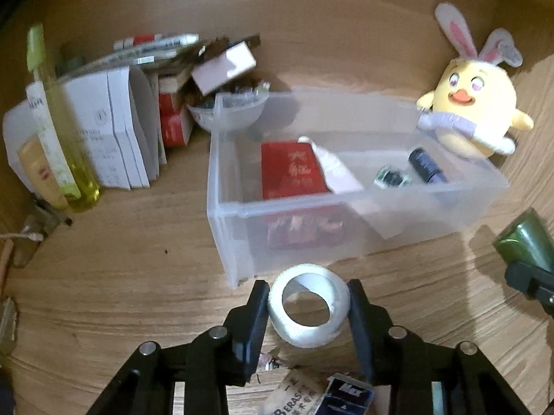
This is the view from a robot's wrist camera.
Let's figure out how wide the white tape roll @ column 303, row 277 is. Report lengths in cm. Roughly is fine.
=> 4 centimeters
